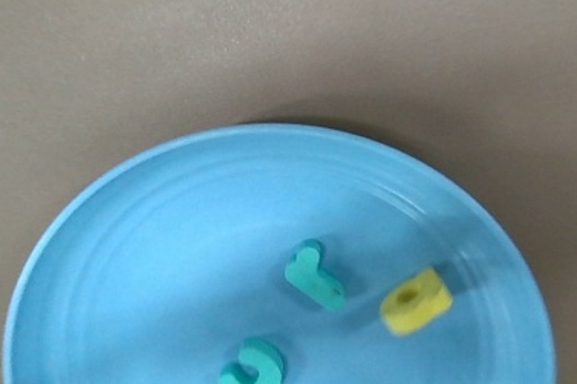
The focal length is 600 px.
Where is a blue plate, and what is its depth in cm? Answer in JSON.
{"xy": [143, 291], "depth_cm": 22.3}
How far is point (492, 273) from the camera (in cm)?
21.3
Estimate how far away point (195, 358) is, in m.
0.231
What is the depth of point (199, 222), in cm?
21.6
